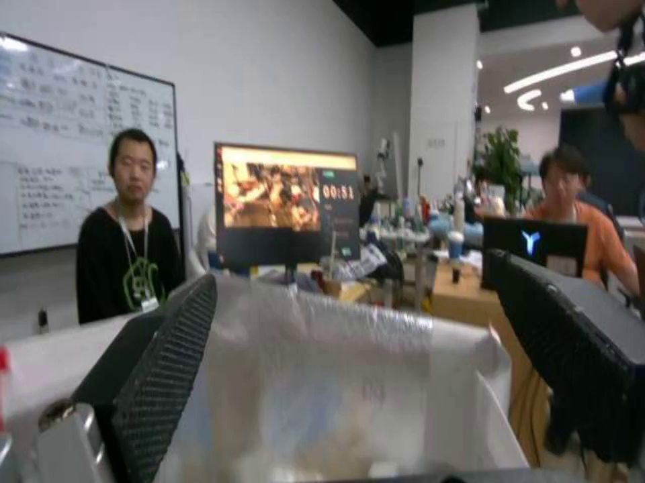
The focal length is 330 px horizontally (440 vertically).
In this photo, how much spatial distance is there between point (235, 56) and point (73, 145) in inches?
67.99

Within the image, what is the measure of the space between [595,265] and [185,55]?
10.300ft

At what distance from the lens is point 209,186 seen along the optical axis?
284.7 cm

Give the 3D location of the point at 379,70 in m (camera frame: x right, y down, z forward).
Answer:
(1.089, -2.507, 6.186)

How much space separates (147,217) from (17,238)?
2.697 feet

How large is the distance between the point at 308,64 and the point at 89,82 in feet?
9.583

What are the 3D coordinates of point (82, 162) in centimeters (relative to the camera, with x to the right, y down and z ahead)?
(-149.2, -39.5, 201.2)

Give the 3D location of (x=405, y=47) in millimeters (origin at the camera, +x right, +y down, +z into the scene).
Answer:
(1525, -2731, 5929)

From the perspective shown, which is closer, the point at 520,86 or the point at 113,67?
the point at 113,67

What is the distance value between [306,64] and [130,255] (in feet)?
11.395

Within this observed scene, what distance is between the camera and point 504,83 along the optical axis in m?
5.562

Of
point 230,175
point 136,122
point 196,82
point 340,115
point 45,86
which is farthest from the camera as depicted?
point 340,115

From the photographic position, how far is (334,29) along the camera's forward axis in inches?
199.06

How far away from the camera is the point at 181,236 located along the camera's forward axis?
268.7cm

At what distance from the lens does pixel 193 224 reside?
107.29 inches

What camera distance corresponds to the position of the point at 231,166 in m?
1.216

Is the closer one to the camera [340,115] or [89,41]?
[89,41]

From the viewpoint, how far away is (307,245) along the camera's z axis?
136.4 centimetres

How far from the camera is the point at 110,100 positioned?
214.2cm

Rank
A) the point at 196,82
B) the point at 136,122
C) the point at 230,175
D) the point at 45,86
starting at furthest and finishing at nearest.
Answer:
the point at 196,82
the point at 136,122
the point at 45,86
the point at 230,175

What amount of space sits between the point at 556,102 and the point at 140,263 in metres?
6.241

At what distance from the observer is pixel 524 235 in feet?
4.287
